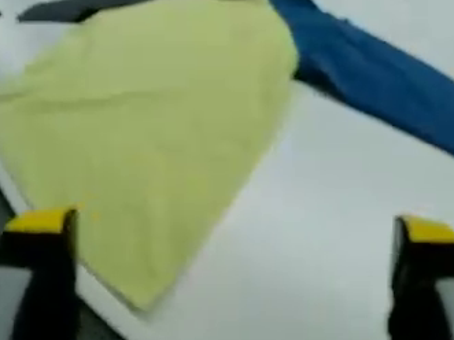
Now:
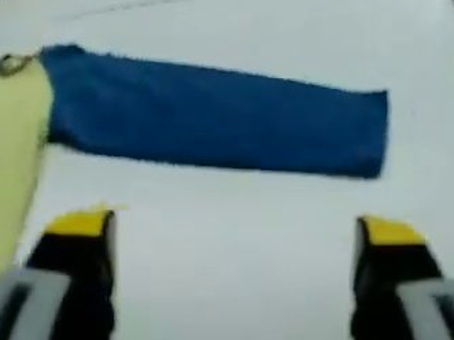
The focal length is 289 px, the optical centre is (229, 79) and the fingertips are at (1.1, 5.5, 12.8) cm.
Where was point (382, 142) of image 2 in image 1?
out of view
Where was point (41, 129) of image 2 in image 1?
[289, 64]
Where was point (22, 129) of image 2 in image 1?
[260, 56]
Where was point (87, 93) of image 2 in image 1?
[336, 48]
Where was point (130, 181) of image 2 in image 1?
[379, 144]
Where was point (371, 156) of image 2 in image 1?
out of view
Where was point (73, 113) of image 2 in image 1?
[327, 61]
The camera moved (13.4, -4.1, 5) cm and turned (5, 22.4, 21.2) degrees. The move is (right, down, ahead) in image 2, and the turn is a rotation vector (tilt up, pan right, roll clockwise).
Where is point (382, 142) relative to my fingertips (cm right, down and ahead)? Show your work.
Match in image 1: out of view, so can't triangulate
Depth by eye ≈ 19.2 cm
Right of the camera ≈ 11.5 cm
Down from the camera ≈ 4.7 cm
From the fingertips = (right, down, depth) − fingertips = (11.5, 4.7, 19.2) − (1.1, 5.5, 12.8) = (10.4, -0.8, 6.4) cm
Would closing now pinch that exact spot? no
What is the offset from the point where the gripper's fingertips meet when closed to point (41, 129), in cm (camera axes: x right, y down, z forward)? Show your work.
Match in image 1: (289, 64)
Lens distortion: too large to triangulate
Depth by eye ≈ 24.5 cm
Right of the camera ≈ -19.0 cm
Down from the camera ≈ 5.1 cm
From the fingertips = (right, down, depth) − fingertips = (-19.0, 5.1, 24.5) − (1.1, 5.5, 12.8) = (-20.1, -0.4, 11.7) cm
Would closing now pinch that exact spot? no
